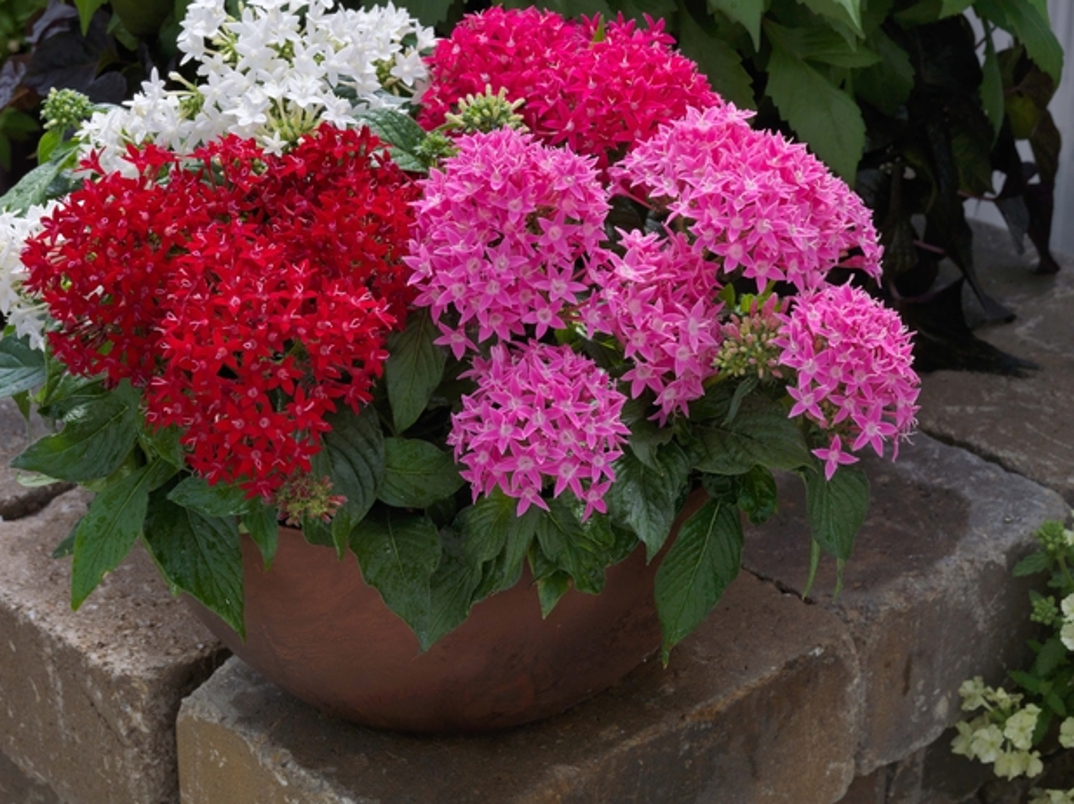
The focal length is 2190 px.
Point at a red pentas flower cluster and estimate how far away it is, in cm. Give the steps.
Location: (235, 293)
Opposite edges: (54, 317), (402, 265)
Apparent size = √((402 − 54)² + (317 − 265)²) = 352 px
True size ≈ 20.3 cm
Depth = focal length × true size ÷ apparent size = 2190 × 20.3 ÷ 352 = 126.3 cm
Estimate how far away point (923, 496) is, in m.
1.808
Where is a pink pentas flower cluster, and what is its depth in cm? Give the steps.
Location: (570, 77)
Opposite edges: (427, 60), (716, 94)
Apparent size = √((716 − 427)² + (94 − 60)²) = 291 px
True size ≈ 18.8 cm
Depth = focal length × true size ÷ apparent size = 2190 × 18.8 ÷ 291 = 141.5 cm
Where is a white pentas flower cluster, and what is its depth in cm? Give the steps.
Location: (267, 70)
Opposite edges: (79, 133), (430, 32)
Apparent size = √((430 − 79)² + (133 − 32)²) = 365 px
True size ≈ 23.4 cm
Depth = focal length × true size ÷ apparent size = 2190 × 23.4 ÷ 365 = 140.4 cm
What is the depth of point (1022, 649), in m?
1.802
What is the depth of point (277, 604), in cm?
138.0
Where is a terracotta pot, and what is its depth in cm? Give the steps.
Location: (460, 669)
Opposite edges: (194, 611), (653, 648)
Apparent size = √((653 − 194)² + (648 − 611)²) = 460 px
True size ≈ 29.6 cm
Depth = focal length × true size ÷ apparent size = 2190 × 29.6 ÷ 460 = 140.9 cm
